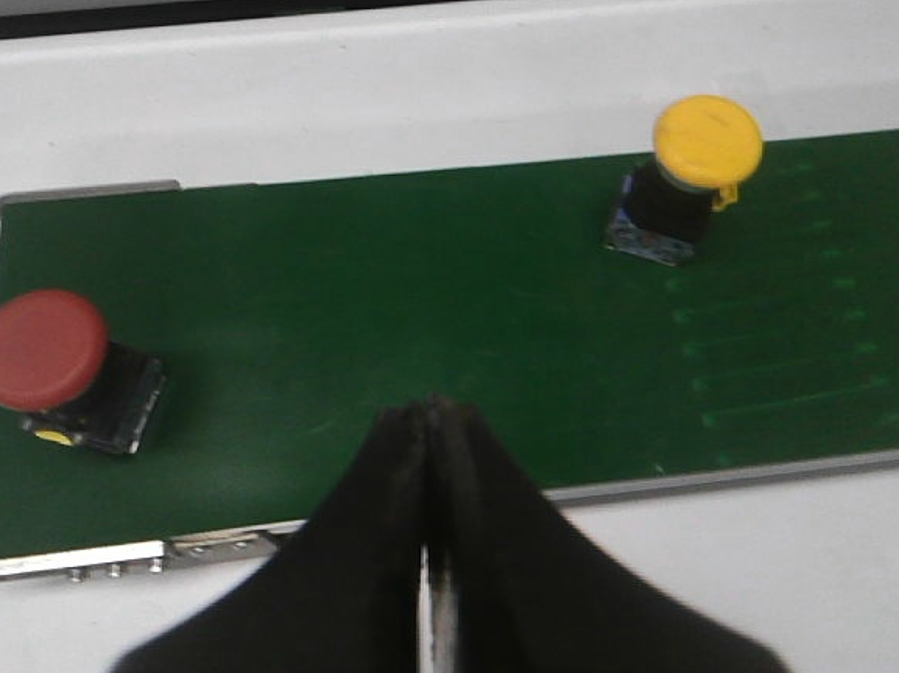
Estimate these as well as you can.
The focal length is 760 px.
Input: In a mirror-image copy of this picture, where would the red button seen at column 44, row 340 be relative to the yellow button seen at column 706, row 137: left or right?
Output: Right
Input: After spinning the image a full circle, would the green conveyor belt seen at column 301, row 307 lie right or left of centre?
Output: Left
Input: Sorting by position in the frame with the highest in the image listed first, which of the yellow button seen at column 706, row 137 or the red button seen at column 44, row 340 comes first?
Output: The yellow button
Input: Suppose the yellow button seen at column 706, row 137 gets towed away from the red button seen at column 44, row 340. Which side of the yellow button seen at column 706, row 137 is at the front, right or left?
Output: Right
